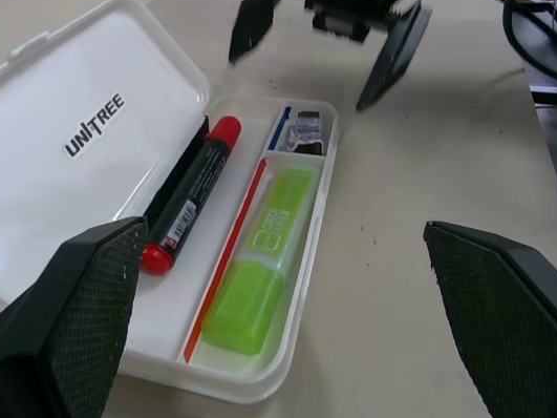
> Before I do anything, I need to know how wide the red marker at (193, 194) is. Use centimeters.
1.7 centimeters
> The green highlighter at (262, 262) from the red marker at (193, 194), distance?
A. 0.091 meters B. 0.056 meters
B. 0.056 meters
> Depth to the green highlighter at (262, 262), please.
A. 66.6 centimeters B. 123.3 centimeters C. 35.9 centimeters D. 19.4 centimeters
D. 19.4 centimeters
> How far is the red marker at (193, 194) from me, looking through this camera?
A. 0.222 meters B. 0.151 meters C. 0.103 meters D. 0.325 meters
A. 0.222 meters
